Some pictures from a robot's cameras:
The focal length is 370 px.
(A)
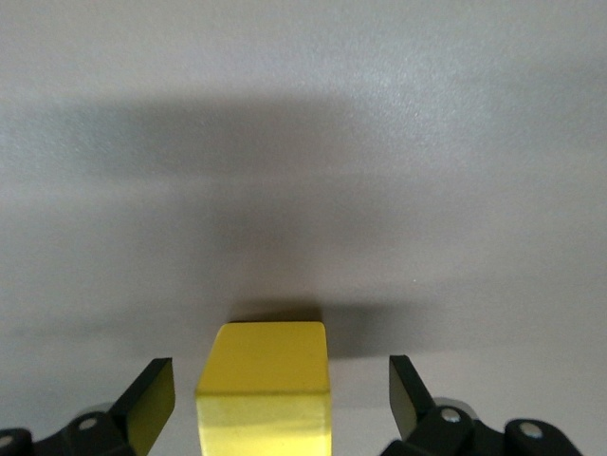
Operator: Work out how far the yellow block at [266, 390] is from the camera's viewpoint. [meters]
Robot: about 0.131 m
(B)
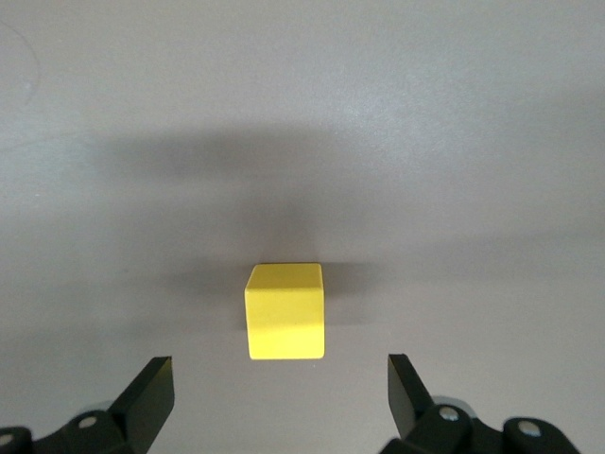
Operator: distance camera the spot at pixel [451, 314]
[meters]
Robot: about 0.279 m
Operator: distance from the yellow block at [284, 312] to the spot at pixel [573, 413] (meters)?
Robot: about 0.261 m
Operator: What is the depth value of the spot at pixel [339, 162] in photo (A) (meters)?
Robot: about 0.153 m
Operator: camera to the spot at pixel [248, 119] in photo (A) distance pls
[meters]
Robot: about 0.149 m
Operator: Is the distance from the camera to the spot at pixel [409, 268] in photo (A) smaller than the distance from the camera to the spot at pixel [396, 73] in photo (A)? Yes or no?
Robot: no
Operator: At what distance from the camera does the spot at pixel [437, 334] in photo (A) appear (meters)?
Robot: about 0.175 m
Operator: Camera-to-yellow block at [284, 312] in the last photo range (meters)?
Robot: about 0.229 m
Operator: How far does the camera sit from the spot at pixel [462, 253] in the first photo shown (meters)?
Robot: about 0.163 m
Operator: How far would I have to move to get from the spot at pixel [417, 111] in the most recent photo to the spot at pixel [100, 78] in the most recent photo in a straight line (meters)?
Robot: about 0.214 m
